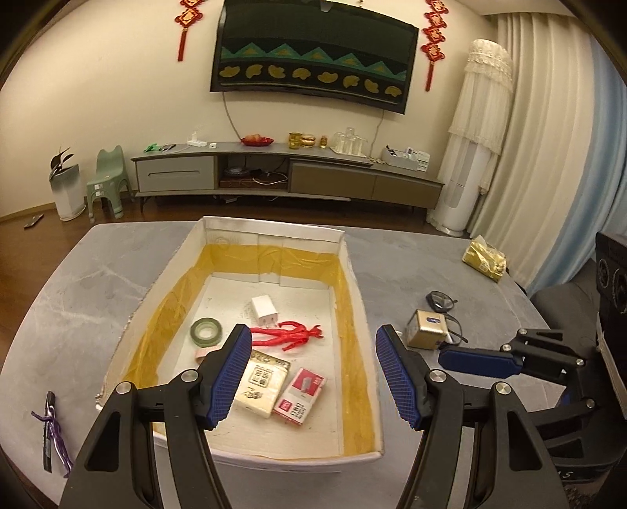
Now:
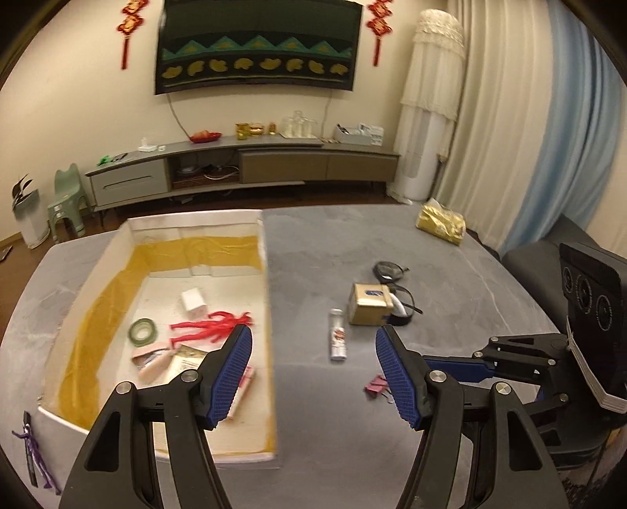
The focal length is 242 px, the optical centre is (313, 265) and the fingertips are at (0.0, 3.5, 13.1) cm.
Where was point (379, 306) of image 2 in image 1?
[436, 332]
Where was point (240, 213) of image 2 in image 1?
[323, 230]
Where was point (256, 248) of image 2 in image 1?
[336, 266]
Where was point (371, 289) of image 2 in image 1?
[431, 317]
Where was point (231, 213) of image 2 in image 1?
[315, 229]
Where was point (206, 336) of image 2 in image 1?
[277, 343]
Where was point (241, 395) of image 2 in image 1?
[312, 403]
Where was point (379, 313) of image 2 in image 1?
[435, 338]
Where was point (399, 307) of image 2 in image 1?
[449, 335]
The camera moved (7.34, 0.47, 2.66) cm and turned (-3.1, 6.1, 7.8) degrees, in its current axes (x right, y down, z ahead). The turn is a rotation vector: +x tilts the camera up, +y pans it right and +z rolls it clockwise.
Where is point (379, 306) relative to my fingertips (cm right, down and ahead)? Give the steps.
Match in image 1: (436, 332)
Lens distortion: too large to triangulate
Depth ≈ 31.7 cm
Right of the camera ≈ 9.0 cm
Down from the camera ≈ 5.5 cm
From the fingertips = (right, down, depth) - fingertips = (9.0, 5.5, 31.7) - (0.0, 3.5, 13.1) = (9.0, 2.0, 18.6) cm
Between the fingers? no
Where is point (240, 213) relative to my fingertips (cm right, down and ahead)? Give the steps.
Match in image 1: (323, 230)
Lens distortion: too large to triangulate
Depth ≈ 32.9 cm
Right of the camera ≈ -10.5 cm
Down from the camera ≈ -7.5 cm
From the fingertips = (right, down, depth) - fingertips = (-10.5, -7.5, 32.9) - (0.0, 3.5, 13.1) = (-10.5, -11.0, 19.8) cm
Between the fingers? no
